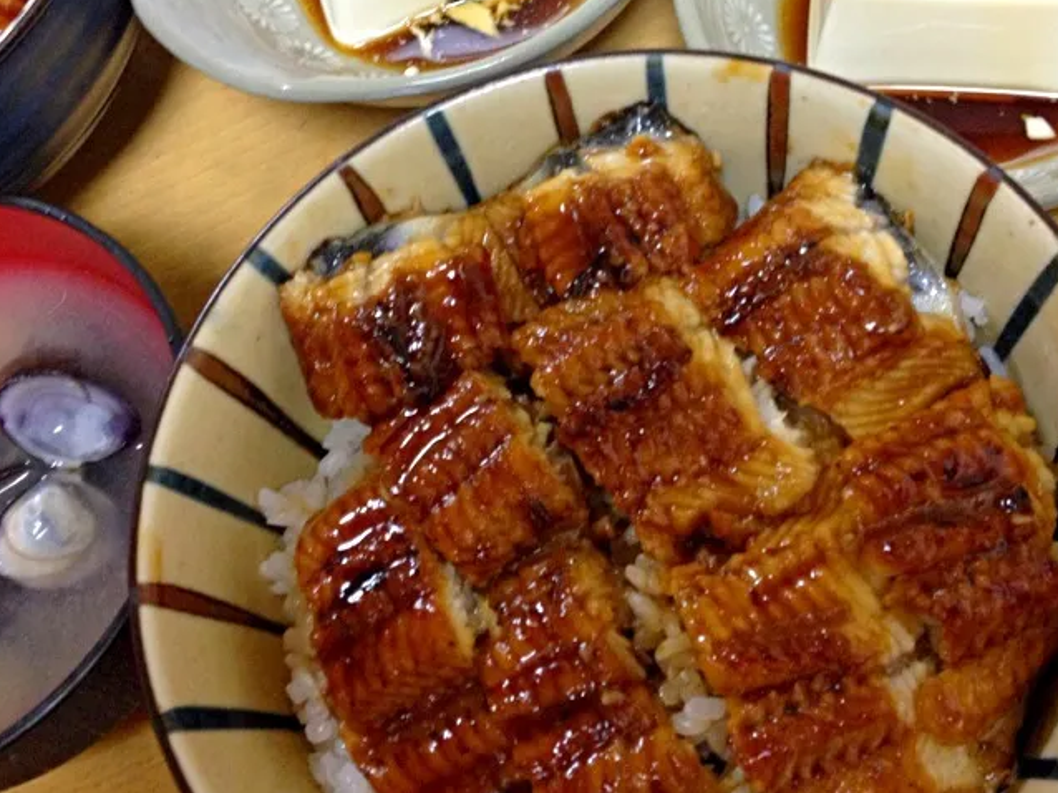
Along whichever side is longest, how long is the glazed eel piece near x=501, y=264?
7.0 cm
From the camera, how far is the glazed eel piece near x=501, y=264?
26.4 cm
